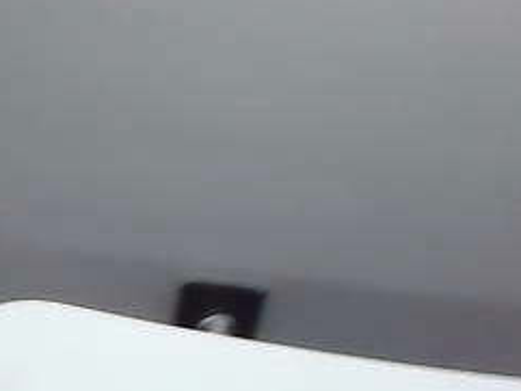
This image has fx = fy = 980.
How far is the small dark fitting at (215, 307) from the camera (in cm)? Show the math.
Actual span ≈ 9.3 cm
Edge pixels: (175, 300), (260, 315)
Span in pixels = √((260 − 175)² + (315 − 300)²) = 86 px
Depth = focal length × actual span / span in pixels = 980 × 9.3 / 86 = 106.0 cm
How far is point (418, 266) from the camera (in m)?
1.023
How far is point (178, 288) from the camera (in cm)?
104.5
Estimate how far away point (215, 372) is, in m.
0.556
